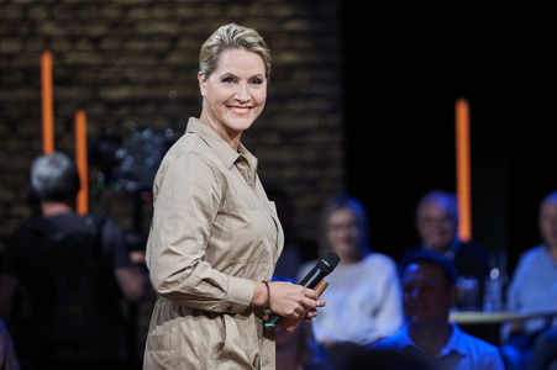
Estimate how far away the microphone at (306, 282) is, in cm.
695.0
